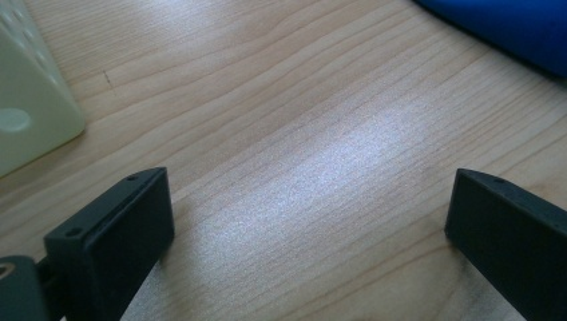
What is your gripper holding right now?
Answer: Nothing, it's empty
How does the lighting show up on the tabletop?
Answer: Light reflects off the middle of the tabletop as a soft, pale glare.
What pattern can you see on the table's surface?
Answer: Wood grain
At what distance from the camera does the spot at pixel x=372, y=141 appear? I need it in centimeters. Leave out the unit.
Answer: 11.5
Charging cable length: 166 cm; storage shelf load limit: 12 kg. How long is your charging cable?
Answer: 166 cm
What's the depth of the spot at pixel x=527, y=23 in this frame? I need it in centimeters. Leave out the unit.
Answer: 12.6
